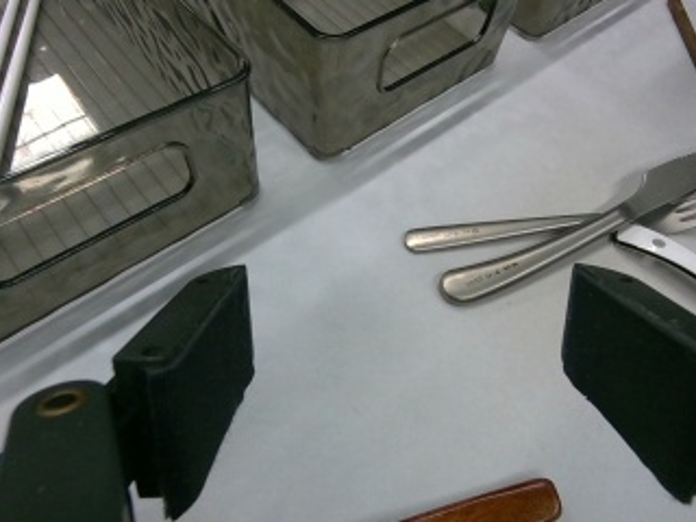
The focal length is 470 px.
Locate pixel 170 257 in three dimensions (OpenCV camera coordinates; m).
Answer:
(-0.082, -0.001, 0.223)

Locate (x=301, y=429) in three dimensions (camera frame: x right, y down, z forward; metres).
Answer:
(-0.019, 0.068, 0.191)

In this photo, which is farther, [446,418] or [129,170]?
[129,170]

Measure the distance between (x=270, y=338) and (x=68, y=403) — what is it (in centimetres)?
14.2

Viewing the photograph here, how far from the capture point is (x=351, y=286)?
0.731 ft

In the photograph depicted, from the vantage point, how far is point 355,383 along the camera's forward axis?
0.201 m

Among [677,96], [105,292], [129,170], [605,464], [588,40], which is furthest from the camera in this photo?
[588,40]

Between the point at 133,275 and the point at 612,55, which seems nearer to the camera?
the point at 133,275

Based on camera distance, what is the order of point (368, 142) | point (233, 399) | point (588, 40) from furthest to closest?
point (588, 40) → point (368, 142) → point (233, 399)

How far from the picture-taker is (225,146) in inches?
7.82

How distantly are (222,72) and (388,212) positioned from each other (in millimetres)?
101

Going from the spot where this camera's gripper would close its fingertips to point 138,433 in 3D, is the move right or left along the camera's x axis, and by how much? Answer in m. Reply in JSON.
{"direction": "left", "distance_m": 0.045}

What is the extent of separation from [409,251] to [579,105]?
0.536 ft

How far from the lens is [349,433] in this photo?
0.191 meters

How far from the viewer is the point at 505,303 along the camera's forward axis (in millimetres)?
224

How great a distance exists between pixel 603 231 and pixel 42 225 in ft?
0.907

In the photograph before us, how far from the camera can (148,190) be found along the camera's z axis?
0.783 ft

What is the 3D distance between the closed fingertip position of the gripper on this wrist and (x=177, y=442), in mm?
62

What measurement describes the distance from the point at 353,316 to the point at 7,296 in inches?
5.28

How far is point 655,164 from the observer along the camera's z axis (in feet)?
0.905

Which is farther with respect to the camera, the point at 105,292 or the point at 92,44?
the point at 92,44

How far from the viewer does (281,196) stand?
0.244 m

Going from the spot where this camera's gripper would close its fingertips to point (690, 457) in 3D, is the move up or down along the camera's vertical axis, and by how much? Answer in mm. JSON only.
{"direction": "down", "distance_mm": 22}

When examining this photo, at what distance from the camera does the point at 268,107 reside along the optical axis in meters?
0.266

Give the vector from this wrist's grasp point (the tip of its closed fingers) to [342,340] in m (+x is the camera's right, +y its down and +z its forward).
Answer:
(-0.018, 0.028, 0.097)

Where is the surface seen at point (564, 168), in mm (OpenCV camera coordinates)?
(126, -54, 268)

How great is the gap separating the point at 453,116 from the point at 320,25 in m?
0.110
